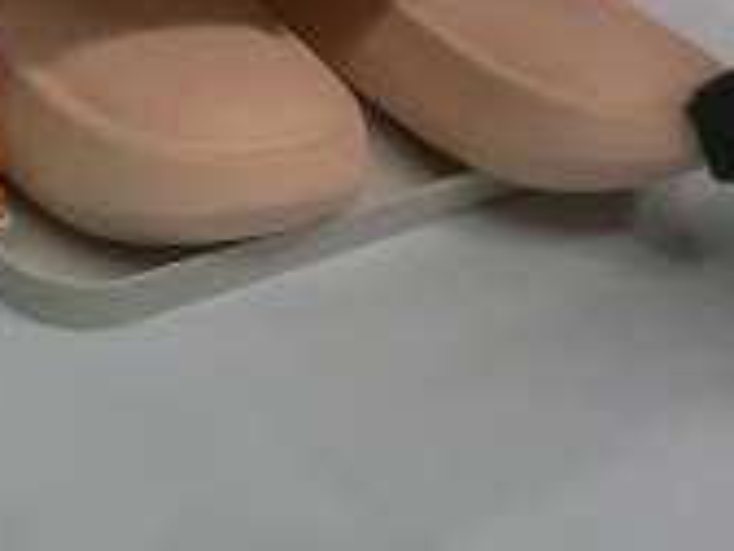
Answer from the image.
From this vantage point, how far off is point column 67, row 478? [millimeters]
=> Around 163 millimeters.
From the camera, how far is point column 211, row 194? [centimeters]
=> Approximately 19.6 centimeters.
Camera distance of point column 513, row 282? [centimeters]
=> 24.8 centimeters, roughly.
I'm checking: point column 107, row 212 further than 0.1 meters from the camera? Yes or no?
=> Yes.
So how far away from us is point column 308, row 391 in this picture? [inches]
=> Roughly 7.8 inches.
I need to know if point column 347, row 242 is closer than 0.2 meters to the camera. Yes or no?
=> No.
